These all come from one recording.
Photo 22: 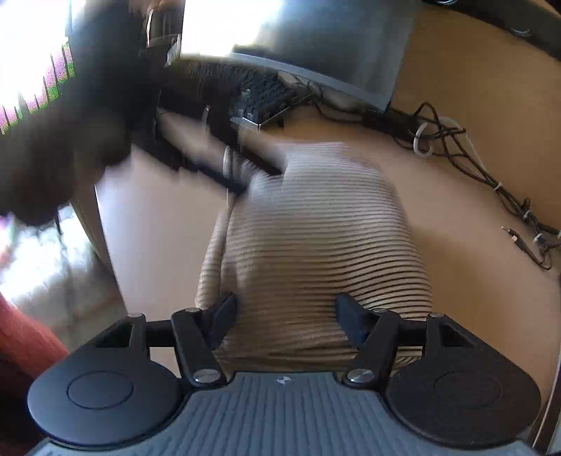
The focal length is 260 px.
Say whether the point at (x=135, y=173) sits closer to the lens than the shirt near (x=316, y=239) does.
no
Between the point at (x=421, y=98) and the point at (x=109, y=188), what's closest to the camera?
the point at (x=109, y=188)
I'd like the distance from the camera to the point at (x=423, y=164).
Roughly 394 mm.
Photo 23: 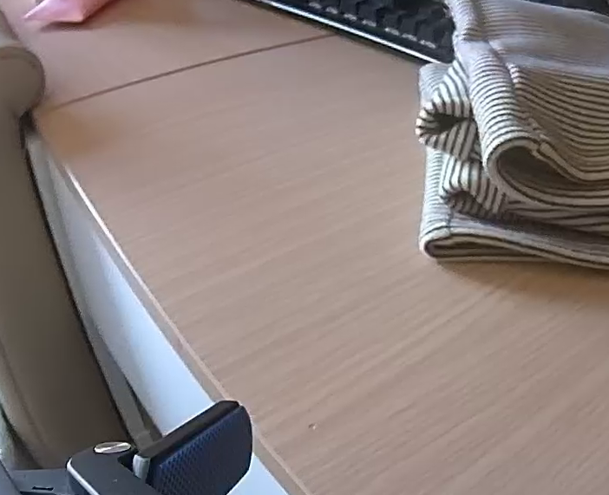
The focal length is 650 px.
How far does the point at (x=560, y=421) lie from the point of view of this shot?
It's about 217 mm away.
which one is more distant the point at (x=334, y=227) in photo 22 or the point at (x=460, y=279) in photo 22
The point at (x=460, y=279) in photo 22 lies farther out.
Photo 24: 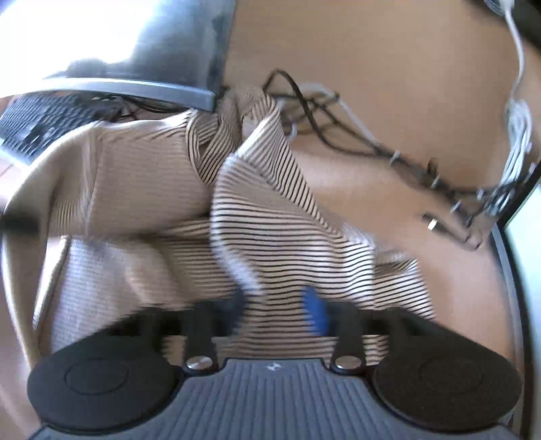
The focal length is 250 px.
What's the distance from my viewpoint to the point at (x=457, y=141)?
Looks like 231 mm.
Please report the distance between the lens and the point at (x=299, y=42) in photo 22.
Its depth is about 358 mm.
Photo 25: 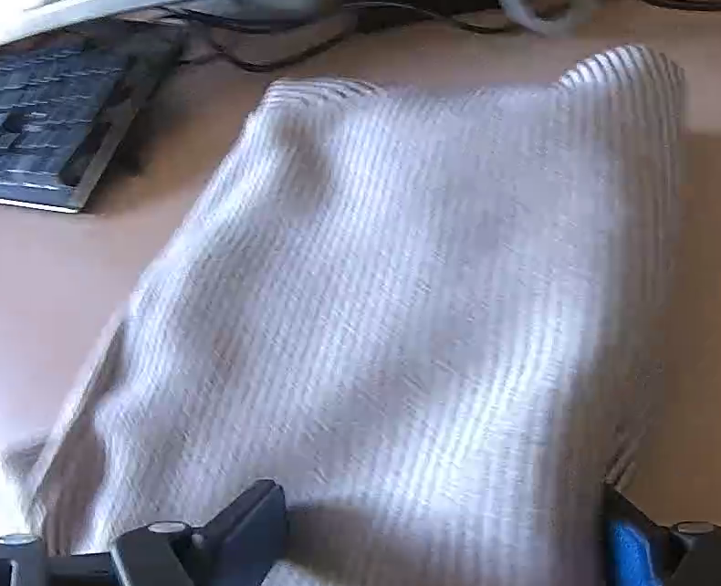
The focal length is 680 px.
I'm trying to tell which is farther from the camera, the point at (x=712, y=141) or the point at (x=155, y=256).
The point at (x=155, y=256), I'd say.
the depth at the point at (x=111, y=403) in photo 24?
Somewhere near 36 mm.
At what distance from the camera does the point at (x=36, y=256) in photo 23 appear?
It's roughly 511 mm from the lens.
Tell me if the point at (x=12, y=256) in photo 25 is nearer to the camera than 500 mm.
yes
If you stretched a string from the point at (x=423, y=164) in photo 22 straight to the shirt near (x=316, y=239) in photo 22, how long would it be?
350 mm or so.
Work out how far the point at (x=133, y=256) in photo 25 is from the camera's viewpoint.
I'd estimate 315 mm.
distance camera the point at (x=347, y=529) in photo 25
I'd estimate 128 mm.
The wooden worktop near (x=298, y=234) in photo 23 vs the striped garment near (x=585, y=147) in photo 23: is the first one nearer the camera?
no
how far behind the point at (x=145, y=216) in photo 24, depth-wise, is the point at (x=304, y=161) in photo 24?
184 mm, approximately.
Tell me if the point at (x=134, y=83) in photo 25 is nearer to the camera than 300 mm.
no
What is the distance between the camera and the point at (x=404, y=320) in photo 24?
72 mm.
